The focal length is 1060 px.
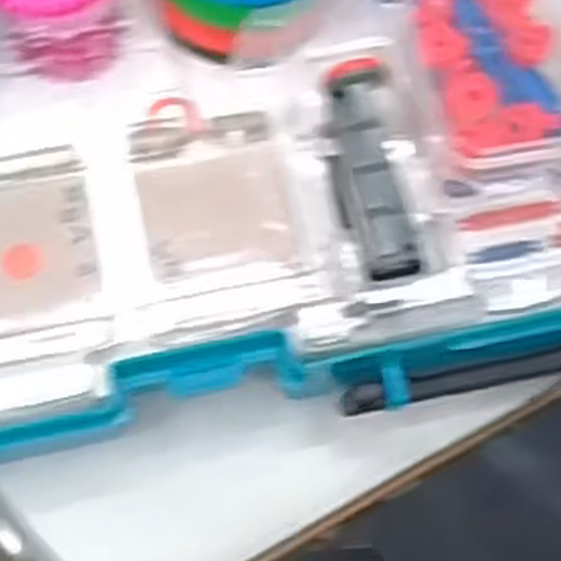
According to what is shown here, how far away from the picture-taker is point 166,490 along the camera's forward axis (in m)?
0.307

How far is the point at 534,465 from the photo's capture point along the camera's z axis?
1.908 feet

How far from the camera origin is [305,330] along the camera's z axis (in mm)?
270

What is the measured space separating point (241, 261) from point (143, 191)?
0.121 feet

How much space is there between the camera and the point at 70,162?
321 mm

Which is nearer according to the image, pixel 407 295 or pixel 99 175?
pixel 407 295

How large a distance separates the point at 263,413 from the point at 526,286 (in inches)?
3.32

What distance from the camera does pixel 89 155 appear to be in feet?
1.047

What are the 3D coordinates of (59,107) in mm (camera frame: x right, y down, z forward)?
(-69, -54, 325)

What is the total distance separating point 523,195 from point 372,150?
0.060 meters

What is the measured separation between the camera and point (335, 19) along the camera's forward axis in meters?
0.342

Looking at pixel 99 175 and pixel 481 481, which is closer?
pixel 99 175

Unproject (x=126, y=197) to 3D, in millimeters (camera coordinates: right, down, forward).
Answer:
(-46, -25, 316)

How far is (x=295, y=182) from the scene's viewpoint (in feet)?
1.039

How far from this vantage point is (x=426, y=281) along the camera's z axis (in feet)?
0.916

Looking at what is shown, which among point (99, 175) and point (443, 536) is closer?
point (99, 175)

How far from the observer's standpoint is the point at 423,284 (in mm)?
279

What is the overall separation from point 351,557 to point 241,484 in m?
0.308

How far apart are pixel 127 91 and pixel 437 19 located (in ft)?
0.319

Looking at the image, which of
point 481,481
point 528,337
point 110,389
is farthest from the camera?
point 481,481

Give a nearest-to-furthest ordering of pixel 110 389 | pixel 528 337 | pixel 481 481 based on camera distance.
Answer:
pixel 110 389, pixel 528 337, pixel 481 481

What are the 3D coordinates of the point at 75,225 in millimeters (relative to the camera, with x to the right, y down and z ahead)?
(-62, -17, 316)

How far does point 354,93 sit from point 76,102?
0.091 metres
